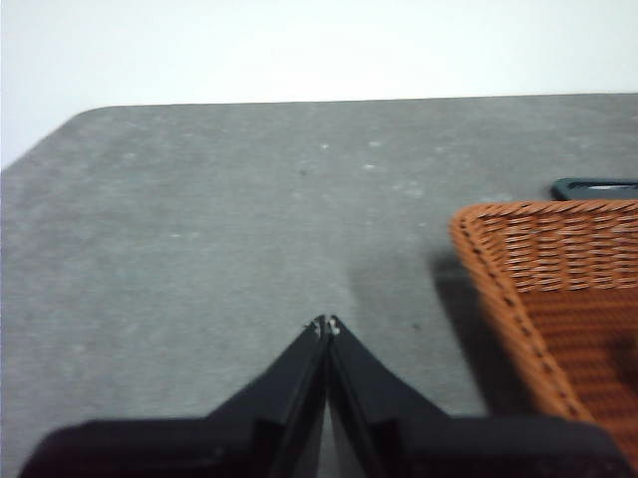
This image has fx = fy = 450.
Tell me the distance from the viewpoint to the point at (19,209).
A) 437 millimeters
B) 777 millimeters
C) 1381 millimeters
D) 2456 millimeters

A

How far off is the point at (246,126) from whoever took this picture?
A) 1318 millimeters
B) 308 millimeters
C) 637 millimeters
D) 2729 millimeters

C

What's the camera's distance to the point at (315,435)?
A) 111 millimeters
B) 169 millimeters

A

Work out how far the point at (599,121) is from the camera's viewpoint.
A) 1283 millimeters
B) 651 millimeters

B

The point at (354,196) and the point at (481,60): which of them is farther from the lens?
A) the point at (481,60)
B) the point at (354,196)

A

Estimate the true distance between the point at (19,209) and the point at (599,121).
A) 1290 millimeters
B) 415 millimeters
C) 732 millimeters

C

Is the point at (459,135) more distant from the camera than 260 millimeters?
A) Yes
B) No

A

